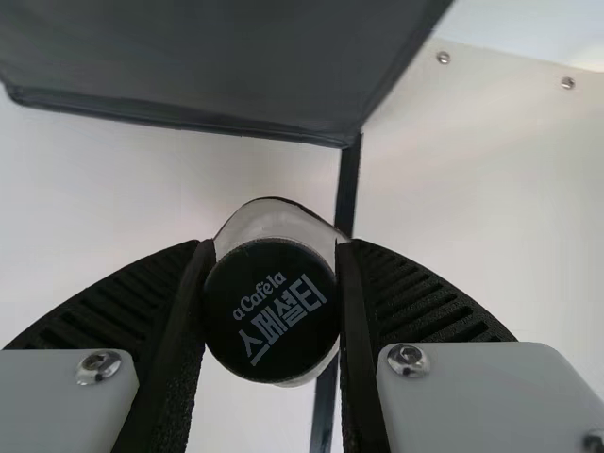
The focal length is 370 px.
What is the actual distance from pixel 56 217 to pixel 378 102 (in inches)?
10.68

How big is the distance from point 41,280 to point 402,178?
1.051 ft

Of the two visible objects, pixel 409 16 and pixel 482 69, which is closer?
pixel 409 16

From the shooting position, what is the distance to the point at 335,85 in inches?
9.29

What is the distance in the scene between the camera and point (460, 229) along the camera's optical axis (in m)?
0.350

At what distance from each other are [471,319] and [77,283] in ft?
1.015

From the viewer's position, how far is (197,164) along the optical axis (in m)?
0.323

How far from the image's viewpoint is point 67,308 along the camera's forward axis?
82 millimetres

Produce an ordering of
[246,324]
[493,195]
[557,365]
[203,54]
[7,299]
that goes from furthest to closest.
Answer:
[493,195]
[7,299]
[203,54]
[246,324]
[557,365]

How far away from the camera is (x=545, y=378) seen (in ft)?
0.199

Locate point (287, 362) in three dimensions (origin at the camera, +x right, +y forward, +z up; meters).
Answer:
(-0.004, 0.095, -0.035)

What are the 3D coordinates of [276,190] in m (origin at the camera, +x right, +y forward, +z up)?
(-0.024, 0.330, 0.032)

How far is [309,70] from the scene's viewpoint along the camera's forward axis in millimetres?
218

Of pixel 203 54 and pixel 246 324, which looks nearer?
pixel 246 324

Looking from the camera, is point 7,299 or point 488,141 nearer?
point 7,299

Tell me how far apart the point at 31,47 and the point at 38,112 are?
0.355ft

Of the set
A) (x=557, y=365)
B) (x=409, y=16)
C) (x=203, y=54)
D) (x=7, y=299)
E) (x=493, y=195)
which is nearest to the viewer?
(x=557, y=365)

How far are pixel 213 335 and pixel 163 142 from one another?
0.872 feet

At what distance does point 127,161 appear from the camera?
1.035 feet

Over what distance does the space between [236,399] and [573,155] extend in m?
0.405

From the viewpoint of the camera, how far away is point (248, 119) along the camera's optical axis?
303 millimetres

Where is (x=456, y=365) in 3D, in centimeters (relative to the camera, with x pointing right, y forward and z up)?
(2.7, 6.4, -2.4)

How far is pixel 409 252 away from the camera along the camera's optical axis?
339 mm
